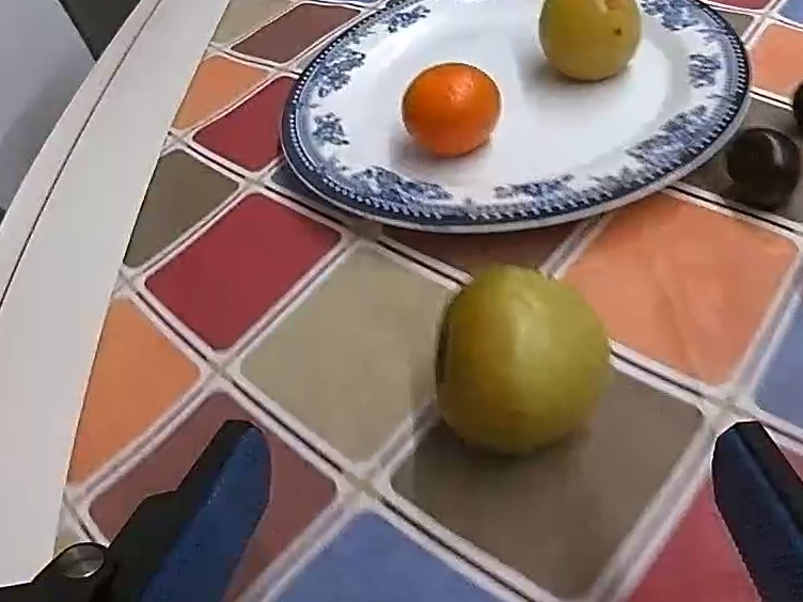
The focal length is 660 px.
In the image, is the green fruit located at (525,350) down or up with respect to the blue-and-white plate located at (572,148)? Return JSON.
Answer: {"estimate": "down"}
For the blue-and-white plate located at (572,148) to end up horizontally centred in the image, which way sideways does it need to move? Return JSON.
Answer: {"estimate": "left"}
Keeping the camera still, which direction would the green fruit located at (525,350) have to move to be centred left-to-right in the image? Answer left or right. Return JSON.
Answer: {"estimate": "left"}
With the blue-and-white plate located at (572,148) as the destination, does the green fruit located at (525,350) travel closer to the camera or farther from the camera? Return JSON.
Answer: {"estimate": "farther"}
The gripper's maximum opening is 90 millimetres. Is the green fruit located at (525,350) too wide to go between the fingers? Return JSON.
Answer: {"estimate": false}
